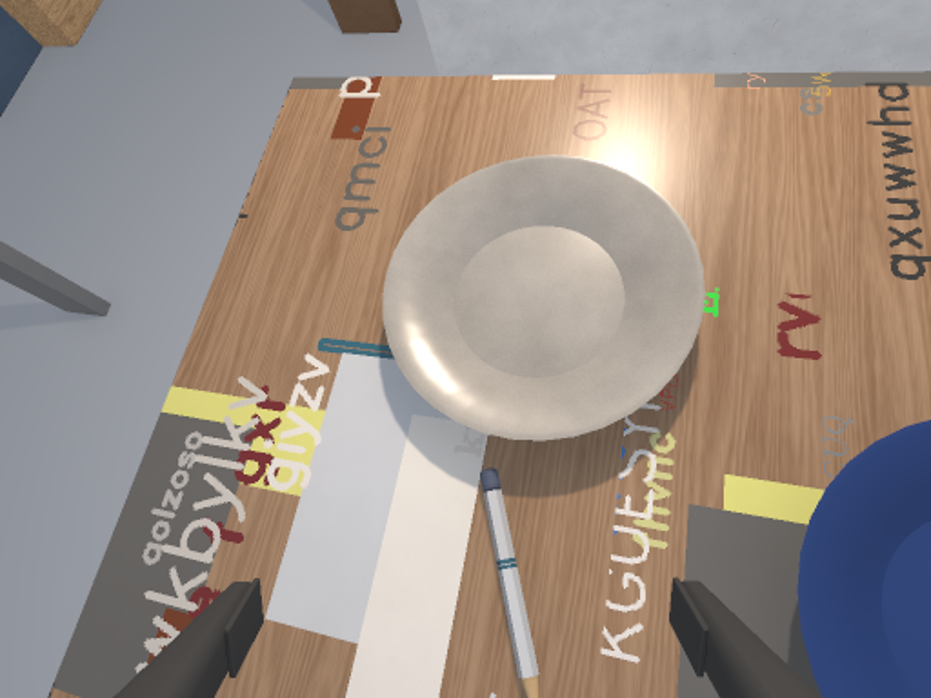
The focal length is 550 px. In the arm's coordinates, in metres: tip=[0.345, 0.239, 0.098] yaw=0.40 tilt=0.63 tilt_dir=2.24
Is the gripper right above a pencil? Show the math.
Pencil: at (510, 582)
Where the gripper would land if lowered vertically: (525, 584)
Error right in the picture ≈ -0.005 m
Error up in the picture ≈ 0.001 m
Picture right, in the arm's axes = (cos(yaw), sin(yaw)) = (cos(0.40), sin(0.40)) = (0.921, 0.389)
Picture up, in the arm's axes = (-sin(yaw), cos(yaw)) = (-0.389, 0.921)
Move = error right × picture right + error up × picture up = -0.005 × (0.921, 0.389) + 0.001 × (-0.389, 0.921) = (-0.005, -0.001) m
Target = tip + move = (0.345, 0.239) + (-0.005, -0.001) = (0.340, 0.238) m
Length of the move = √((-0.005)² + (-0.001)²) = 0.005 m
Lined up (within 0.02 m)? 0.005 < 0.02, so yes
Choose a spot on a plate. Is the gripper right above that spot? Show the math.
Plate: at (544, 297)
Where the gripper would land if lowered vertically: (525, 584)
Error right in the picture ≈ 0.015 m
Error up in the picture ≈ 0.128 m
Picture right, in the arm's axes = (cos(yaw), sin(yaw)) = (cos(0.40), sin(0.40)) = (0.921, 0.389)
Picture up, in the arm's axes = (-sin(yaw), cos(yaw)) = (-0.389, 0.921)
Move = error right × picture right + error up × picture up = 0.015 × (0.921, 0.389) + 0.128 × (-0.389, 0.921) = (-0.036, 0.124) m
Target = tip + move = (0.345, 0.239) + (-0.036, 0.124) = (0.309, 0.363) m
Length of the move = √((-0.036)² + 0.124²) = 0.129 m
Lined up (within 0.02 m)? 0.129 ≥ 0.02, so no
